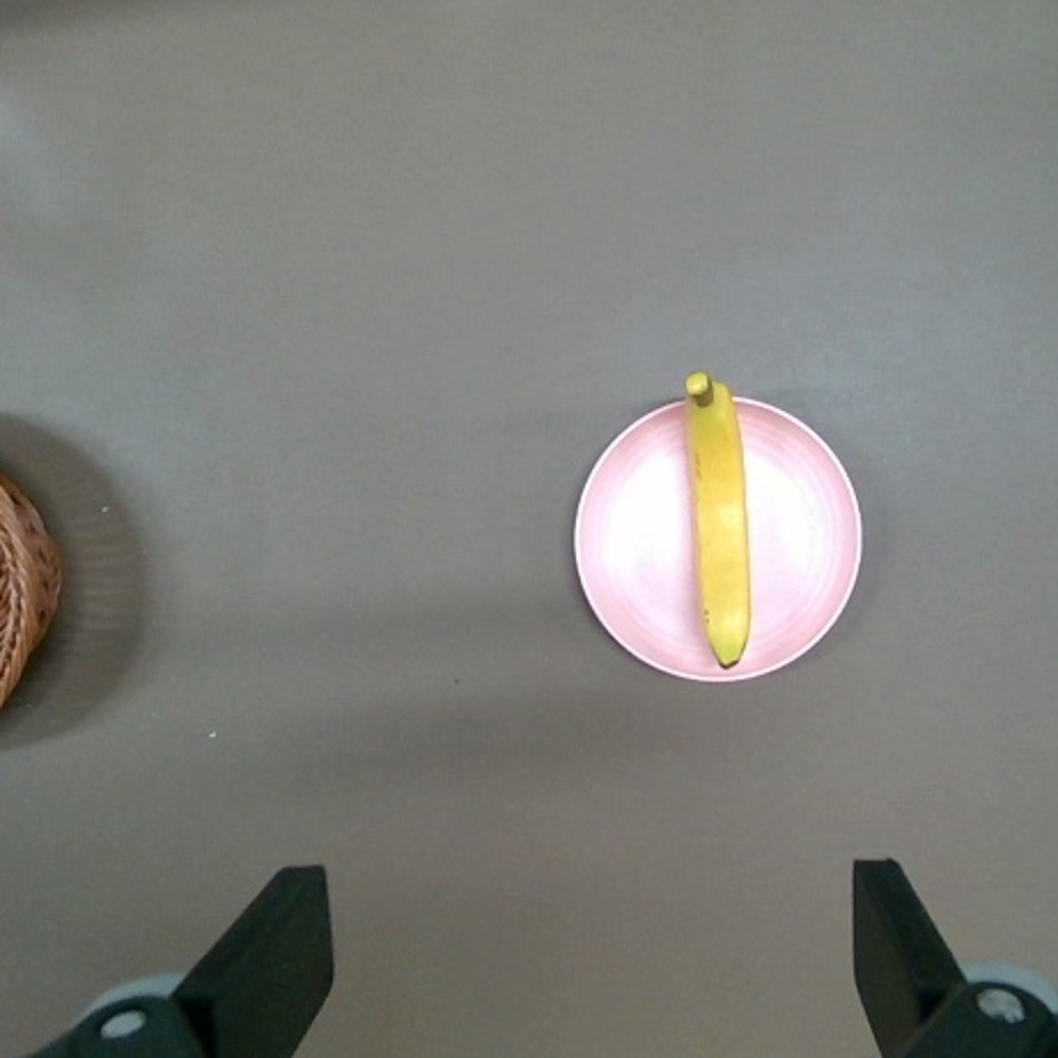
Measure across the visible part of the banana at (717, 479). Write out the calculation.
Real size ≈ 18.7 cm
Endpoints: (710, 378), (732, 664)
Apparent size = √((732 - 710)² + (664 - 378)²) = 287 px
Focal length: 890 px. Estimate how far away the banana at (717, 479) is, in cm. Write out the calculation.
Distance = focal length · real size / apparent size = 890 · 18.7 / 287 = 58.0 cm
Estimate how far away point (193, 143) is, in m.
0.624
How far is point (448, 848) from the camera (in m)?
0.655
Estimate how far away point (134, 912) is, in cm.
66.7
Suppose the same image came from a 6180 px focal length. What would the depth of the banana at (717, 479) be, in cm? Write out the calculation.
Distance = focal length · real size / apparent size = 6180 · 18.7 / 287 = 402.7 cm
